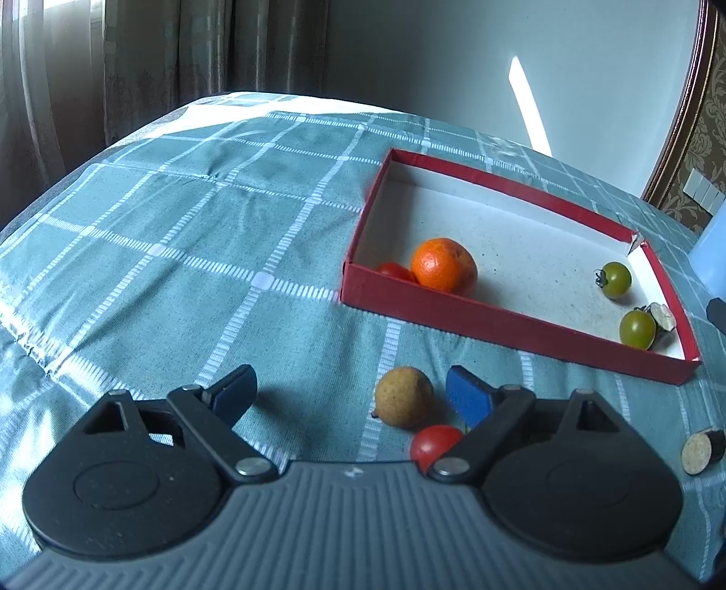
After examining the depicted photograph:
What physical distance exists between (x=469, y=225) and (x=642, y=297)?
0.699 feet

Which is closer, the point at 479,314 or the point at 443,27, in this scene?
the point at 479,314

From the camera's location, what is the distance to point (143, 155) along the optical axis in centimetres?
32.8

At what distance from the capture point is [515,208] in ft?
1.03

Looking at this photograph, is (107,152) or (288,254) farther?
(107,152)

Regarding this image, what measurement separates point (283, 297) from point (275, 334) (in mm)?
29

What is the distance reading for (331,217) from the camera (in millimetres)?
273

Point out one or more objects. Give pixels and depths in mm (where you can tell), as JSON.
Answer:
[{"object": "orange mandarin", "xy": [444, 263], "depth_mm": 193}, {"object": "yellow-brown round fruit", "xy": [402, 396], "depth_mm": 144}, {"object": "red cherry tomato", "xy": [396, 271], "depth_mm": 198}, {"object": "dark-skinned eggplant slice", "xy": [663, 316]}, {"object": "teal checked tablecloth", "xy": [181, 217], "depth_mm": 250}, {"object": "shallow red cardboard box lid", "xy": [499, 325], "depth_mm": 185}]

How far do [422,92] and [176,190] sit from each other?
101.5 cm

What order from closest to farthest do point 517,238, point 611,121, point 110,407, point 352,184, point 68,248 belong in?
point 110,407 < point 68,248 < point 517,238 < point 352,184 < point 611,121

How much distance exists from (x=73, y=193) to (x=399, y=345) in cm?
36.9

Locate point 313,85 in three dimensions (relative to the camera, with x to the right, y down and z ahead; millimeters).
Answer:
(-152, -765, 1112)

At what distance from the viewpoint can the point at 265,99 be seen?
521mm

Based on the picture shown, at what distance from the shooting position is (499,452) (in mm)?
66

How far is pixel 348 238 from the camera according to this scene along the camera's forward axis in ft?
0.84

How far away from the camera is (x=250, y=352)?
0.17 meters

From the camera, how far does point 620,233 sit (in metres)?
0.30

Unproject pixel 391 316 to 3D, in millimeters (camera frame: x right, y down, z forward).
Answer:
(23, 17, 202)
